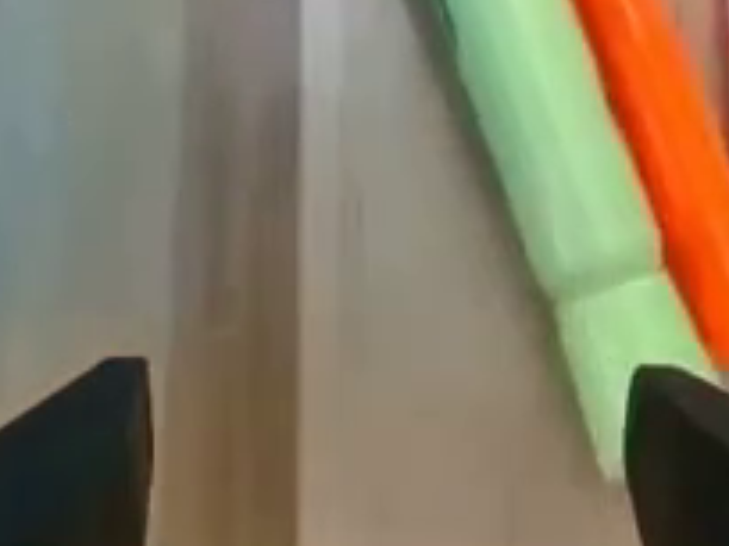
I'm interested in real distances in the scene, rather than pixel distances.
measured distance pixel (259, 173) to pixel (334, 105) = 1.4 centimeters
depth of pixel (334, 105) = 16.3 centimeters
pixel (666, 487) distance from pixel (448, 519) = 6.3 centimeters
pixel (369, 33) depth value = 16.5 centimeters
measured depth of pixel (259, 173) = 16.1 centimeters
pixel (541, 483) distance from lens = 16.1 centimeters
